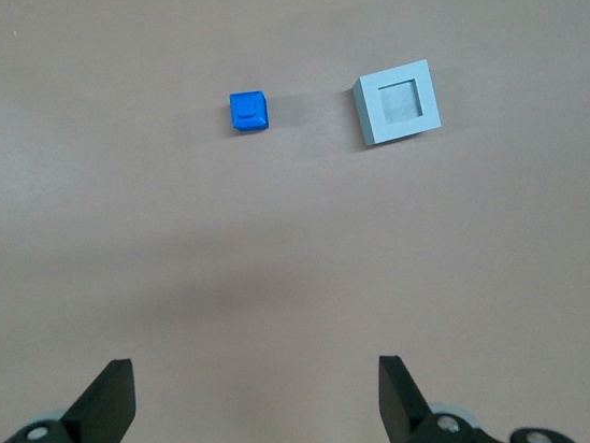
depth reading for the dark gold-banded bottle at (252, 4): No dark gold-banded bottle in this image.
worktop in view: Yes.
